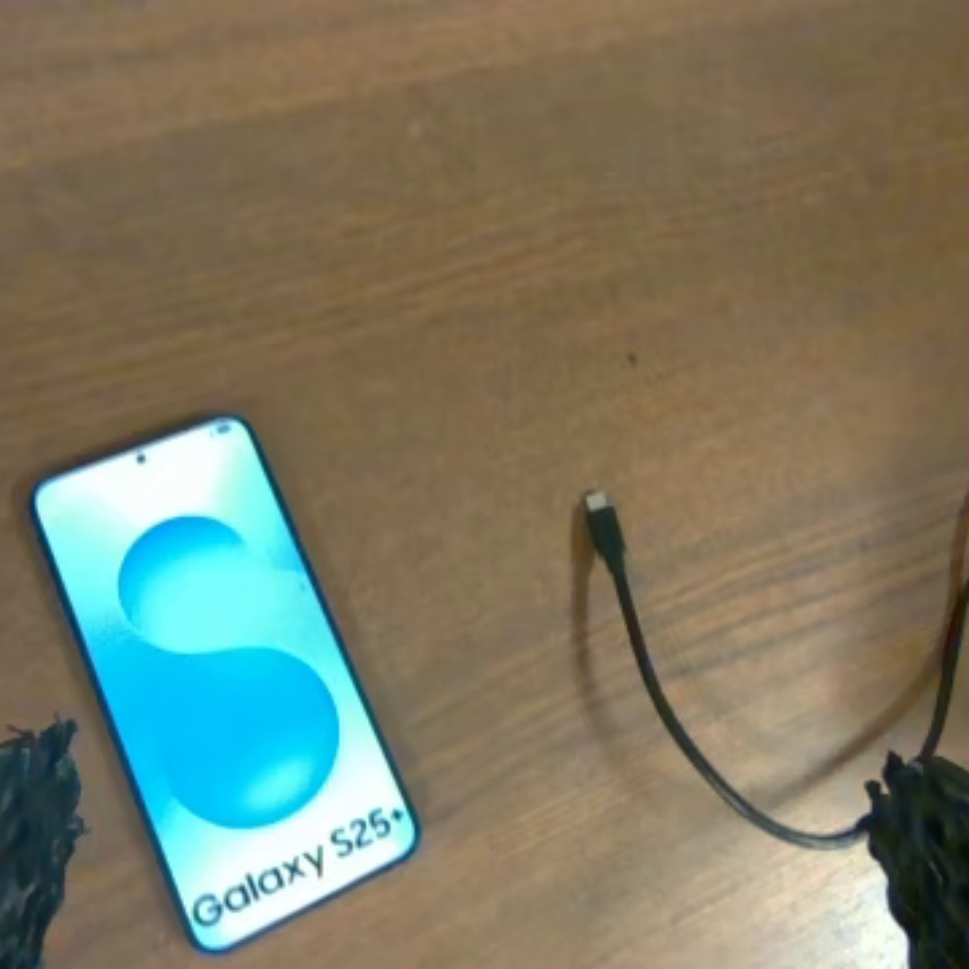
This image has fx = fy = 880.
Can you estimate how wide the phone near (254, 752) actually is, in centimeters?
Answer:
Approximately 7.4 centimeters
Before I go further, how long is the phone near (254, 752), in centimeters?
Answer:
Approximately 15.7 centimeters
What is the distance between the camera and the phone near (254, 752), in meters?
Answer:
Approximately 0.275 meters
